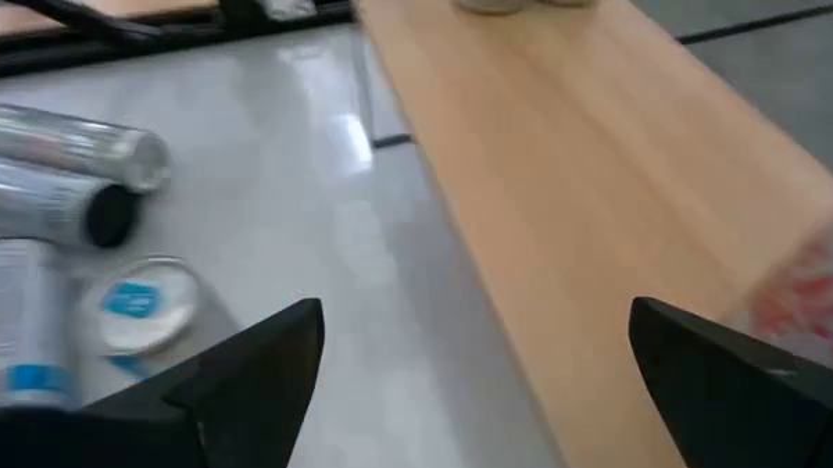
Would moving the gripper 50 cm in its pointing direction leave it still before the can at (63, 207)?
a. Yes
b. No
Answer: b. No
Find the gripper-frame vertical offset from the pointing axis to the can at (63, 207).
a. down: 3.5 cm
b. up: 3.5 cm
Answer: a. down: 3.5 cm
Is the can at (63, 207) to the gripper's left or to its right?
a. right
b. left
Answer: b. left
